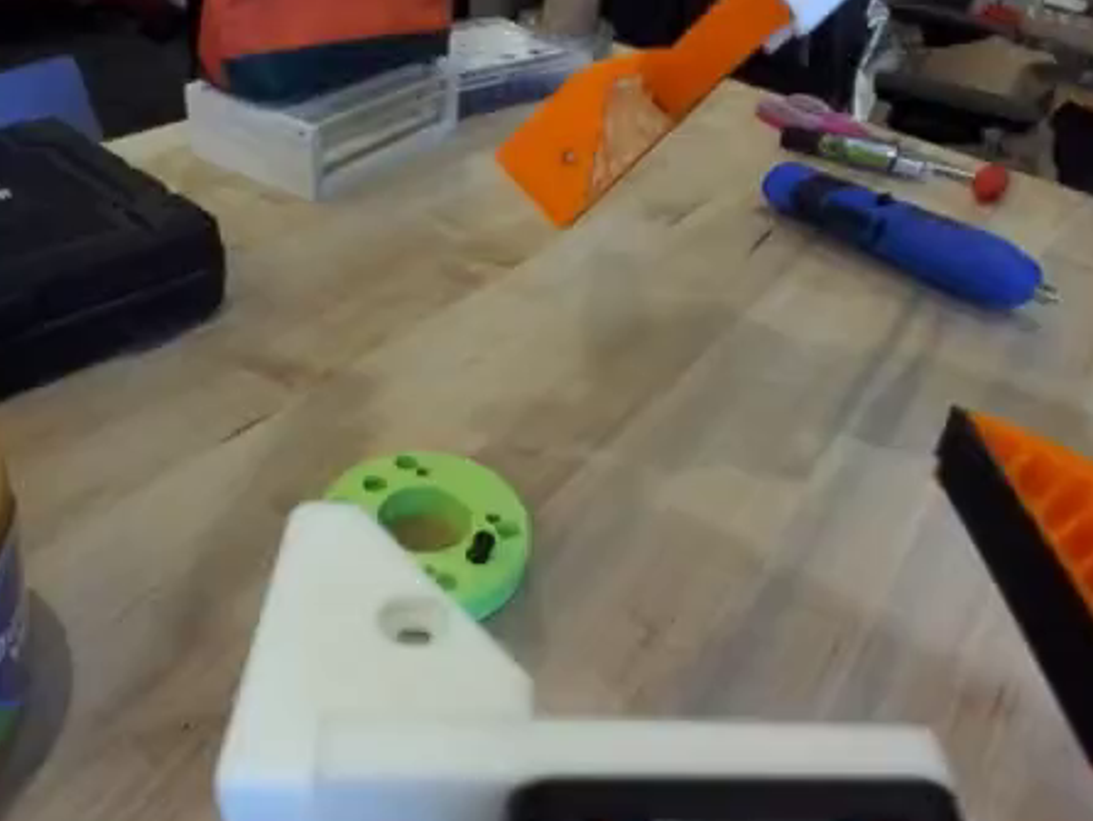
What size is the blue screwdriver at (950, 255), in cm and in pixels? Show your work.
Real size ≈ 22.5 cm
Endpoints: (763, 181), (1057, 298)
Size in pixels = √((1057 - 763)² + (298 - 181)²) = 316 px
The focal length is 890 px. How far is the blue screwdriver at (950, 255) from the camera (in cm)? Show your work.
Distance = focal length × real size / size in pixels = 890 × 22.5 / 316 = 63.4 cm
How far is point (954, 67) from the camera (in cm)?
149.4
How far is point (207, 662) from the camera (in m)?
0.32
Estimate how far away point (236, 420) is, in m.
0.43
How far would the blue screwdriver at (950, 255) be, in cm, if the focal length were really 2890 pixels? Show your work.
Distance = focal length × real size / size in pixels = 2890 × 22.5 / 316 = 205.8 cm
